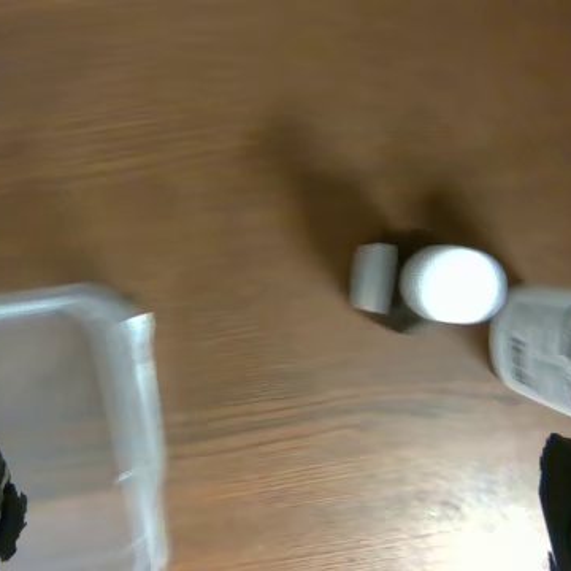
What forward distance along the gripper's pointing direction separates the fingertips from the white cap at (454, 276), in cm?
The approach-axis offset between the TCP and the white cap at (454, 276) is 11.4 centimeters.
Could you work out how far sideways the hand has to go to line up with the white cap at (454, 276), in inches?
Seen from the wrist camera, the white cap at (454, 276) is offset from the fingertips by 3.1 inches to the right.
